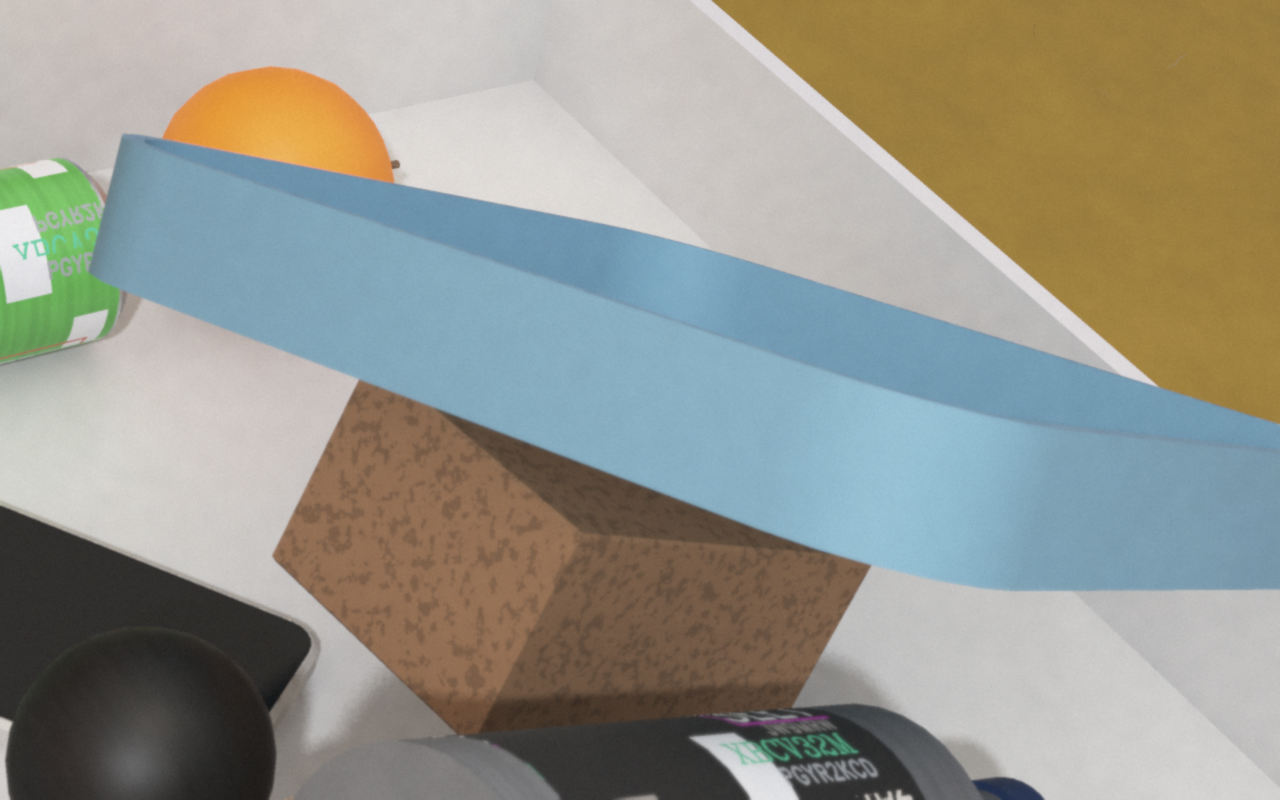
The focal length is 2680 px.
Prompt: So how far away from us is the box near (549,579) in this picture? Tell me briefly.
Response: 54.9 centimeters, roughly.

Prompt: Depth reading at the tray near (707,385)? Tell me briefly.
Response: 49.4 centimeters, roughly.

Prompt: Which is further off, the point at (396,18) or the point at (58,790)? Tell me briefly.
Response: The point at (396,18), by depth.

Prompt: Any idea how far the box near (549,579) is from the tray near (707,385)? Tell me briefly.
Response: That's roughly 7.5 centimeters.

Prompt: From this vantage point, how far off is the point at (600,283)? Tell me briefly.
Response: 76.8 centimeters, roughly.

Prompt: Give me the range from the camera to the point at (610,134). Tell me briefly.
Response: Somewhere near 91.3 centimeters.

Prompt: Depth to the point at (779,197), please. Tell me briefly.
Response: That's 85.0 centimeters.

